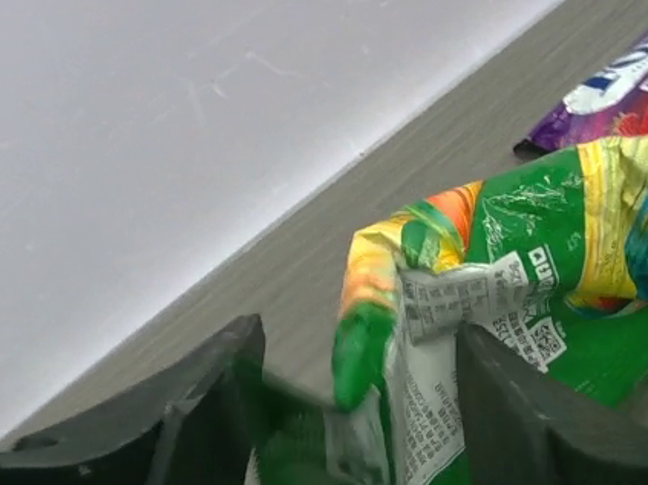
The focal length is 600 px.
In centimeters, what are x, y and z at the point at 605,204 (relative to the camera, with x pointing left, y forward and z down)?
(-6.9, 14.3, -0.9)

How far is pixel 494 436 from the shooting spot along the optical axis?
104mm

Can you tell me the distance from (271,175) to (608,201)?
0.265 m

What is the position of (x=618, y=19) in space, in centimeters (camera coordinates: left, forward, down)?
(-19.0, 37.8, -14.5)

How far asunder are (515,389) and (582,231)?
65mm

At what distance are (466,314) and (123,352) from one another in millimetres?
254

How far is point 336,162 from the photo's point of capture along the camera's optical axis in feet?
1.325

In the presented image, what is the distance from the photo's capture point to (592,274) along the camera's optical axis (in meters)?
0.145

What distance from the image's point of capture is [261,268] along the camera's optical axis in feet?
1.138

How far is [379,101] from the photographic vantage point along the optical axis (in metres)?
0.409

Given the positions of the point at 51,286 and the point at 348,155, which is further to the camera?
the point at 348,155

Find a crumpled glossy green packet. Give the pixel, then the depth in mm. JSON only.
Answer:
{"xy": [535, 221], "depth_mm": 143}

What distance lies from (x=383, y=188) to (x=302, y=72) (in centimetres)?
8.8

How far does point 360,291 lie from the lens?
0.446 feet

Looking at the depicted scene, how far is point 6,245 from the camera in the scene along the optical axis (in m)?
0.318

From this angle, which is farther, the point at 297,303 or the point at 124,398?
the point at 297,303

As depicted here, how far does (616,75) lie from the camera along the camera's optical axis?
28.9 centimetres

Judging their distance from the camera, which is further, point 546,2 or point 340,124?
point 546,2
